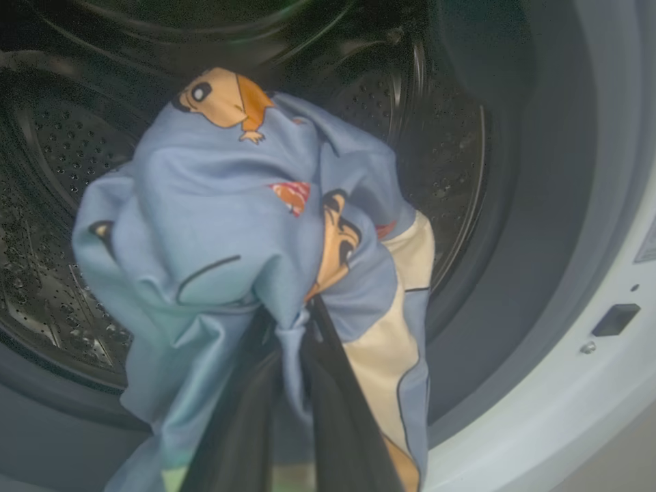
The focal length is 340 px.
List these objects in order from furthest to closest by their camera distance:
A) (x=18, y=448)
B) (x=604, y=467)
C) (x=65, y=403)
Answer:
(x=604, y=467) > (x=65, y=403) > (x=18, y=448)

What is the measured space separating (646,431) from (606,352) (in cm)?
9.4

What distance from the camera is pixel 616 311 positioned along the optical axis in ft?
0.522

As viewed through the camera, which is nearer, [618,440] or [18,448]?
[18,448]

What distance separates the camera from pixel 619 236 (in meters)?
0.135

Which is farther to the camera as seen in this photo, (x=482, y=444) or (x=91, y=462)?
(x=482, y=444)

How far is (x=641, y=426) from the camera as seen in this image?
0.216 metres

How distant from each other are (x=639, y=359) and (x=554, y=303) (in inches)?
2.99

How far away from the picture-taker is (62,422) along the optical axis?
175 mm

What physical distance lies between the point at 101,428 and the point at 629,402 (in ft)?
1.061

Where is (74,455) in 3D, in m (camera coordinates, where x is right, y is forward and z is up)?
(-0.135, 0.167, -0.113)

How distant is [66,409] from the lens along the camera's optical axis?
0.184 m

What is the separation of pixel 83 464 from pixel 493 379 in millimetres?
228

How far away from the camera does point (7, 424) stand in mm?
145

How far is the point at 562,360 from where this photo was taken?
0.584 ft

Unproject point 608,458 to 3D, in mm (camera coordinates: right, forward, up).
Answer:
(186, 230, -141)

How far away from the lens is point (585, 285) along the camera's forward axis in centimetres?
15.3

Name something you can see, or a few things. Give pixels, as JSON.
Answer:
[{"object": "drum", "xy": [0, 205]}, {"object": "clothes", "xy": [246, 225]}]
